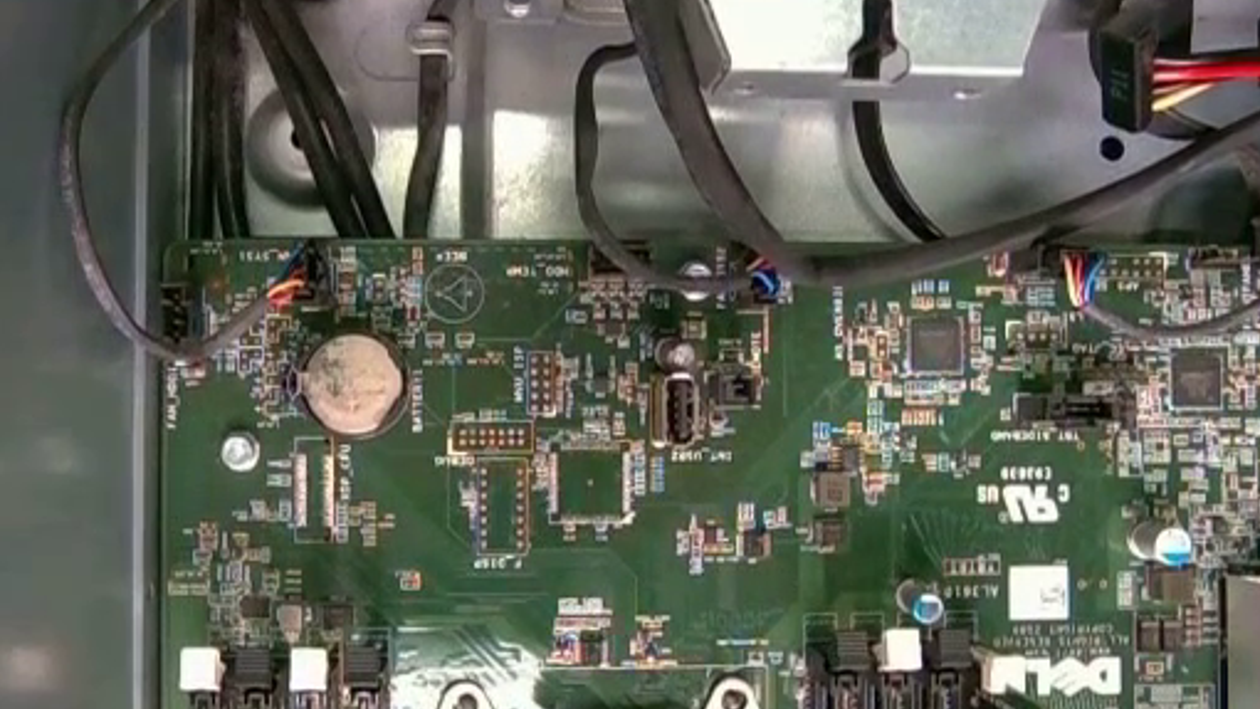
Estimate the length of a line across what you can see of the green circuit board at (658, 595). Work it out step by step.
True span ~ 22.4 cm
Edge pixels: (166, 595), (1219, 595)
Apparent span = 1219 - 166 = 1053 px
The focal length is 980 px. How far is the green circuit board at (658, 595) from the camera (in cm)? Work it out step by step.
Distance from the camera = focal length * true span / apparent span = 980 * 22.4 / 1053 = 20.8 cm
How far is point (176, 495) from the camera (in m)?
0.20
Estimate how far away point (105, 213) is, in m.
0.18
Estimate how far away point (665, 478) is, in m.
0.20
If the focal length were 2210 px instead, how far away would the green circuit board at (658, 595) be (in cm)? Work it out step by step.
Distance from the camera = focal length * true span / apparent span = 2210 * 22.4 / 1053 = 47.0 cm
